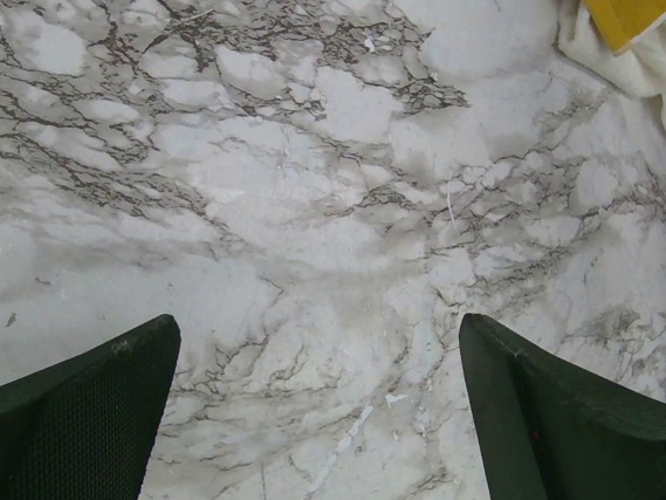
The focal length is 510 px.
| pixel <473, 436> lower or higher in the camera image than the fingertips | lower |
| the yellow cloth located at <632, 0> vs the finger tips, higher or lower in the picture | higher |
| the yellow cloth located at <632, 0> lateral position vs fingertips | right 23.4 centimeters |
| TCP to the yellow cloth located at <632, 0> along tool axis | 32.0 centimeters |
